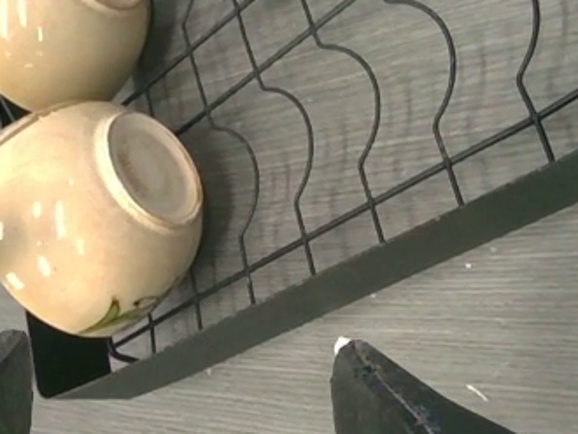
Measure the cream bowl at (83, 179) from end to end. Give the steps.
Actual size ≈ 10.3 cm
Edge pixels: (5, 128), (167, 290)
Size in pixels = √((167 - 5)² + (290 - 128)²) = 229 px
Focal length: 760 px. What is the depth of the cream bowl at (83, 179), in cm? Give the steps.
Depth = focal length × actual size / size in pixels = 760 × 10.3 / 229 = 34.2 cm
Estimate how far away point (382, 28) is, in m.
0.33
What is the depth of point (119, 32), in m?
0.39
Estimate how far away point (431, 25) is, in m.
0.32
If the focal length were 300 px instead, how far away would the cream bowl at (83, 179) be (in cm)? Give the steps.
Depth = focal length × actual size / size in pixels = 300 × 10.3 / 229 = 13.5 cm
